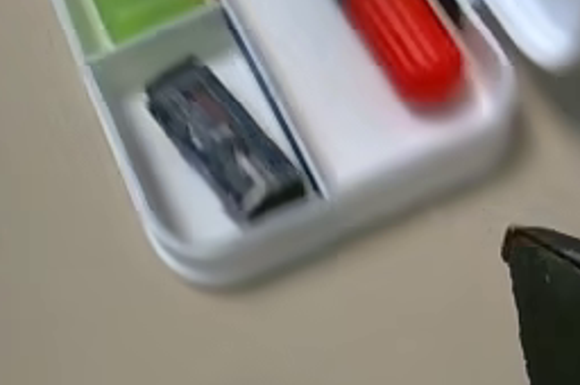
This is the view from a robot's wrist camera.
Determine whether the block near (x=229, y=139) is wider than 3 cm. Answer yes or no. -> no
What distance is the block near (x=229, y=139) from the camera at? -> It's roughly 19.9 cm from the lens.
